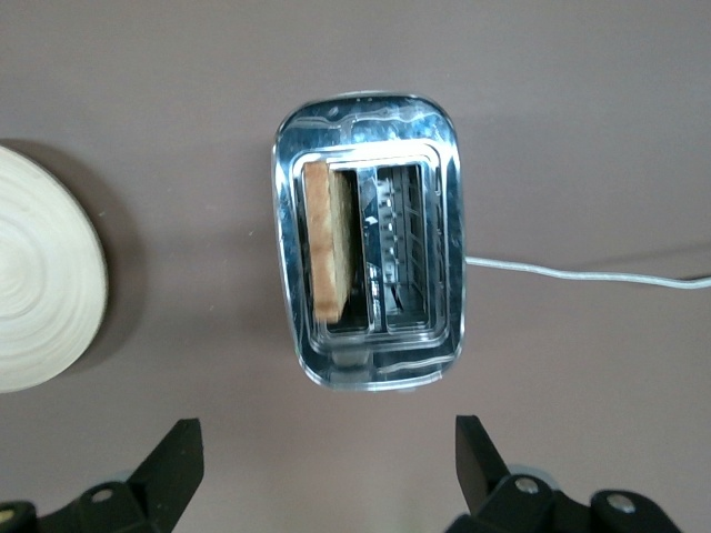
Input: The toaster @ (x=366, y=365) or point (x=490, y=289), which one's closer?
Output: toaster @ (x=366, y=365)
Input: Point (x=24, y=209) or point (x=414, y=485), which one's closer?
Output: point (x=24, y=209)
Input: Point (x=111, y=436) or point (x=426, y=315), which one's closer?
Output: point (x=426, y=315)
Input: What depth would a depth sensor at the camera report for point (x=166, y=230)? In centimetres, please. Digits only.
Output: 52.6
Input: What distance separates point (x=78, y=292) from the toaster @ (x=366, y=365)? In centimetres, please. Digits only.
Output: 37.6
Input: Please give distance of point (x=24, y=209) from point (x=414, y=485). In centimetres, please. Digits only.
Output: 61.3
